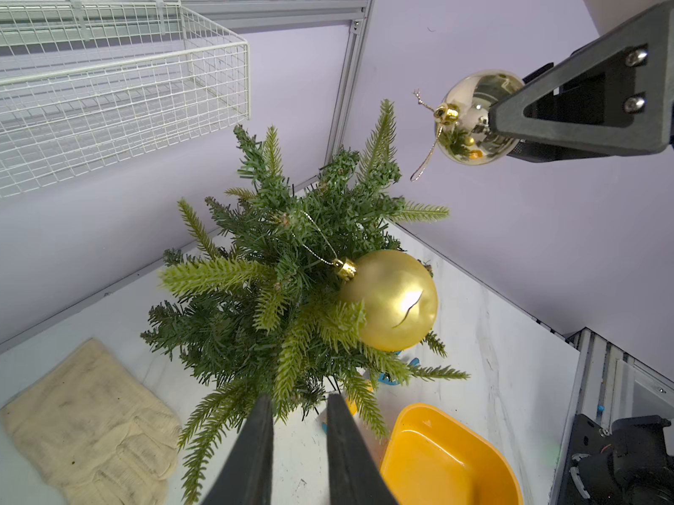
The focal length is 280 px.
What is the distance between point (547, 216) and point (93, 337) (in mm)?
873

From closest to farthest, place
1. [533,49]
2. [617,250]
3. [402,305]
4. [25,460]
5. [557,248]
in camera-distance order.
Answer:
[402,305] < [25,460] < [533,49] < [617,250] < [557,248]

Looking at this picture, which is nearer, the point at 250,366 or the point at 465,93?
the point at 465,93

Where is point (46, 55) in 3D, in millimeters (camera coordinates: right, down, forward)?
(-328, -209, 281)

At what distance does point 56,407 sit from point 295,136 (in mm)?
664

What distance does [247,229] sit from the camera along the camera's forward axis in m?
0.237

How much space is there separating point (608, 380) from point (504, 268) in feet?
0.844

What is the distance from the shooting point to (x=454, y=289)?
2.243ft

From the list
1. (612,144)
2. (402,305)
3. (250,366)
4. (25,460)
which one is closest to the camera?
(402,305)

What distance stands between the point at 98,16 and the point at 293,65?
359mm

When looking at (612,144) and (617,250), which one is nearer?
(612,144)

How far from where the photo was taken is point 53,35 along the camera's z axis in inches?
10.72

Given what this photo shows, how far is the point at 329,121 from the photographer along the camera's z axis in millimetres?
793

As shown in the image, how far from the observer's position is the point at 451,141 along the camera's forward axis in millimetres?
211

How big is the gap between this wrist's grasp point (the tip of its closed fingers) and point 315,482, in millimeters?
384

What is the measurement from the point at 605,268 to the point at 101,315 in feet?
3.092

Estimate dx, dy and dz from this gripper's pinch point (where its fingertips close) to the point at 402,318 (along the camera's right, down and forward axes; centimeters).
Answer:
(4.5, -1.6, 6.4)

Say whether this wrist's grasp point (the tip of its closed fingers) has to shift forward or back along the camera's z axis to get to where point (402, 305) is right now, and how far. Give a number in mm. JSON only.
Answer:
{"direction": "forward", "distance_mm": 64}

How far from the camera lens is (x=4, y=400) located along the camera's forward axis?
13.77 inches

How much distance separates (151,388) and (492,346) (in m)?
0.622

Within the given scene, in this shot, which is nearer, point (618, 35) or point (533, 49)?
point (618, 35)

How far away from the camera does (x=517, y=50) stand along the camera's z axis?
535mm

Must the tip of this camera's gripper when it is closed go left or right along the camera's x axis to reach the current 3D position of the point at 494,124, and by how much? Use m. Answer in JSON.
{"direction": "right", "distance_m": 0.109}

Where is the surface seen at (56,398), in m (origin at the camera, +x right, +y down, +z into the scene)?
(-0.400, 0.196, 0.362)

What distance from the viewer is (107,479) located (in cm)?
32.8

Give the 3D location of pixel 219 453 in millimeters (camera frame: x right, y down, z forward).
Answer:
(-165, 262, 382)

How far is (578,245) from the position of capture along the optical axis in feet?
2.031
